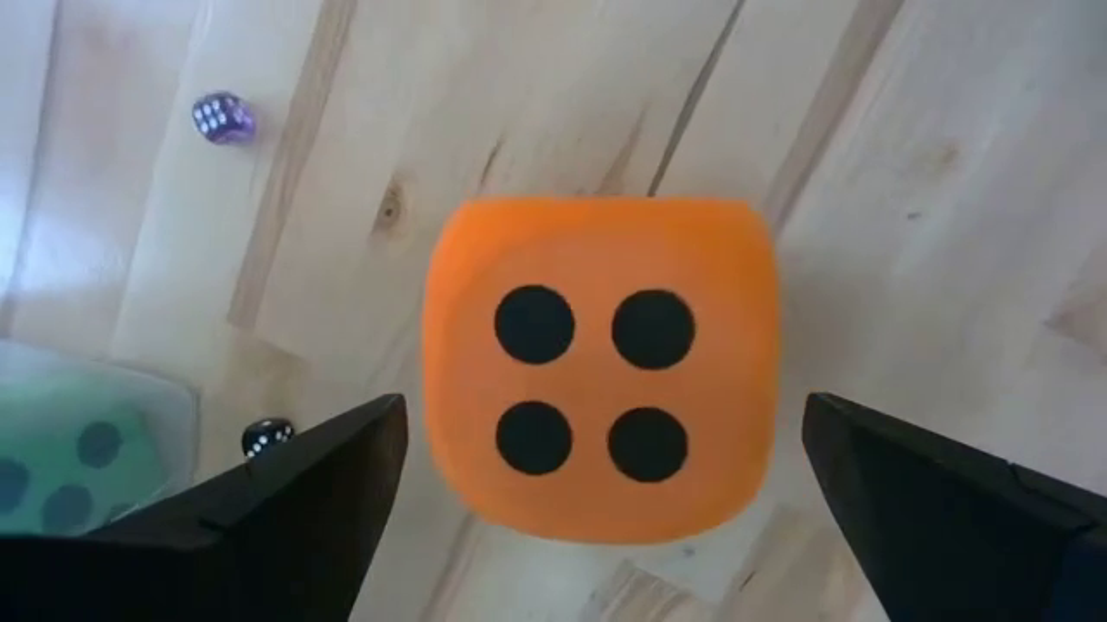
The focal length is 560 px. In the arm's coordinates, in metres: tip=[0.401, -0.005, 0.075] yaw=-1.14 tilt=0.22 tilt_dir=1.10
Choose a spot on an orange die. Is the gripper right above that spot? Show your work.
Orange die: pixel (601, 313)
Where the gripper would land: (612, 397)
Error right in the picture ≈ -0.002 m
Error up in the picture ≈ 0.019 m
Picture right, in the arm's axes = (cos(yaw), sin(yaw)) = (cos(-1.14), sin(-1.14)) = (0.418, -0.909)
Picture up, in the arm's axes = (-sin(yaw), cos(yaw)) = (0.909, 0.418)
Move = error right × picture right + error up × picture up = -0.002 × (0.418, -0.909) + 0.019 × (0.909, 0.418) = (0.016, 0.010) m
New position = tip + move = (0.401, -0.005) + (0.016, 0.010) = (0.417, 0.005) m
Distance to move = √(0.016² + 0.010²) = 0.019 m
Lined up (within 0.02 m)? 0.019 < 0.02, so yes
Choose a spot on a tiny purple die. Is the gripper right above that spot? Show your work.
Tiny purple die: pixel (220, 114)
Where the gripper would land: (612, 397)
Error right in the picture ≈ -0.137 m
Error up in the picture ≈ 0.074 m
Picture right, in the arm's axes = (cos(yaw), sin(yaw)) = (cos(-1.14), sin(-1.14)) = (0.418, -0.909)
Picture up, in the arm's axes = (-sin(yaw), cos(yaw)) = (0.909, 0.418)
Move = error right × picture right + error up × picture up = -0.137 × (0.418, -0.909) + 0.074 × (0.909, 0.418) = (0.010, 0.155) m
New position = tip + move = (0.401, -0.005) + (0.010, 0.155) = (0.411, 0.150) m
Distance to move = √(0.010² + 0.155²) = 0.155 m
Lined up (within 0.02 m)? 0.155 ≥ 0.02, so no
